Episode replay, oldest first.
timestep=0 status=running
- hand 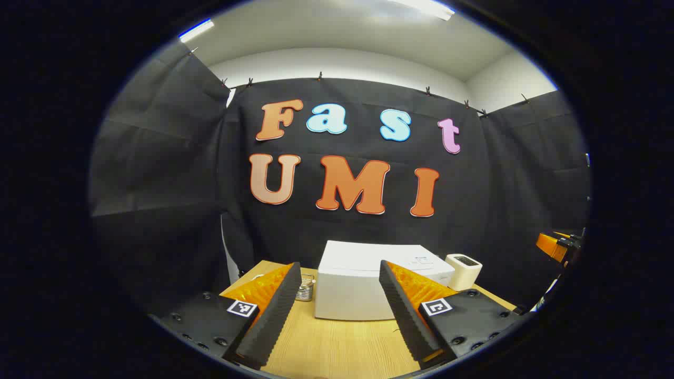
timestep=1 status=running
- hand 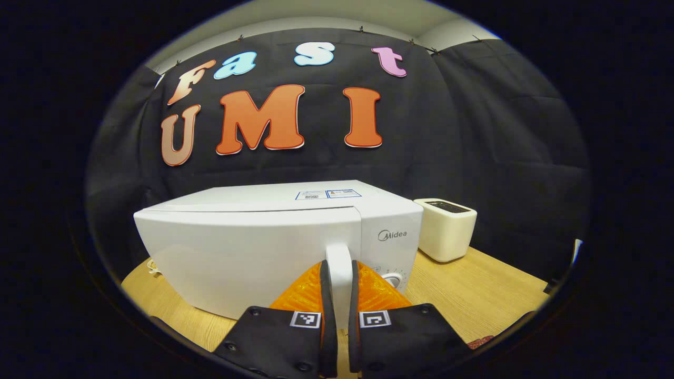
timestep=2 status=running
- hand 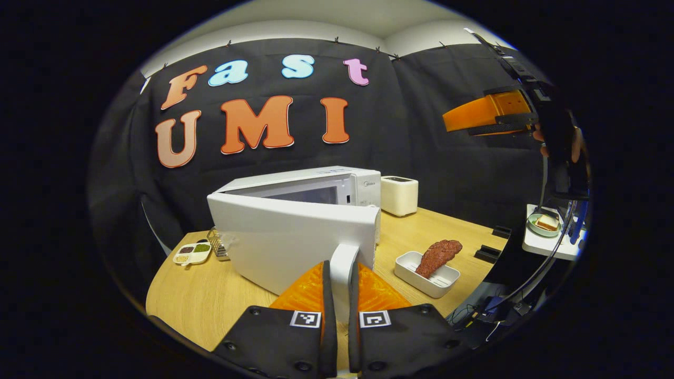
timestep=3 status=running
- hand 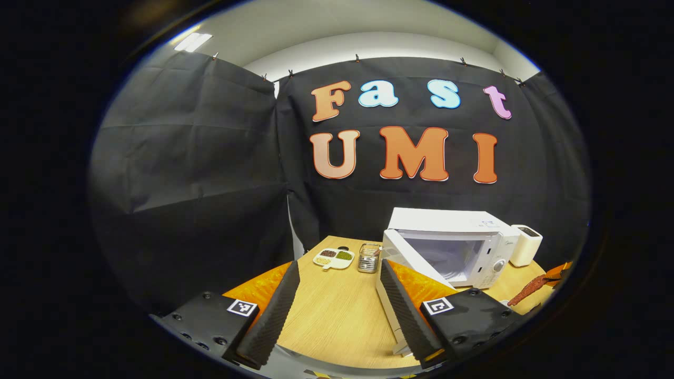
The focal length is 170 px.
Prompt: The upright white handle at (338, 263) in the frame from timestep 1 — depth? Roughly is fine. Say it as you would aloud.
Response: one hundred twenty-four millimetres

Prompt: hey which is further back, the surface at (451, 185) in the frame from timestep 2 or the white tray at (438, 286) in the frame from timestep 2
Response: the surface at (451, 185) in the frame from timestep 2

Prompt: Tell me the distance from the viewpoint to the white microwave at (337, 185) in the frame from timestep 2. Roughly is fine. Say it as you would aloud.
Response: four hundred eleven millimetres

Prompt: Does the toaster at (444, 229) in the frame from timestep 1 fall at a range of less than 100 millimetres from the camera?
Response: no

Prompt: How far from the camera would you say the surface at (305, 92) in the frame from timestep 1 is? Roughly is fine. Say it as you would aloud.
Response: five hundred seventy-two millimetres

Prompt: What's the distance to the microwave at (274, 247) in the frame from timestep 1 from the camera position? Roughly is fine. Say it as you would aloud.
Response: one hundred thirty-nine millimetres

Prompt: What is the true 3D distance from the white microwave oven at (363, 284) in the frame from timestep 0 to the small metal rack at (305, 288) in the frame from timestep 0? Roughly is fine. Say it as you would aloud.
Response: three hundred two millimetres

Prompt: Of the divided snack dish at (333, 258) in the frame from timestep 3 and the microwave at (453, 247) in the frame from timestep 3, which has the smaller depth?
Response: the microwave

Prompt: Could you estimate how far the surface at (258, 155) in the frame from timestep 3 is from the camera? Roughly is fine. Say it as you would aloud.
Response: nine hundred seventy-four millimetres

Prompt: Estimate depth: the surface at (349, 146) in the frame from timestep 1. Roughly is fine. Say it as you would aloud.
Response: six hundred forty-nine millimetres

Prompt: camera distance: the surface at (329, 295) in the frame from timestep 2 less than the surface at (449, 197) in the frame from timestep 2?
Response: yes

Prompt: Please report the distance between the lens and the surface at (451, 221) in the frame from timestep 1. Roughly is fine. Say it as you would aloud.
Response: three hundred thirty-six millimetres

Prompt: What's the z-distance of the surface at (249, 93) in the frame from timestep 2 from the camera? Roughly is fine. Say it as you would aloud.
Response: six hundred thirty-six millimetres

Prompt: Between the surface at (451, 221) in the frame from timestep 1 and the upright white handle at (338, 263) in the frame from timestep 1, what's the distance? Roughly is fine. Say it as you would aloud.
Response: three hundred forty-eight millimetres

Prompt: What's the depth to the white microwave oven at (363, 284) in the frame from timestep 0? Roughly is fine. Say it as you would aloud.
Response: three hundred seventy-five millimetres

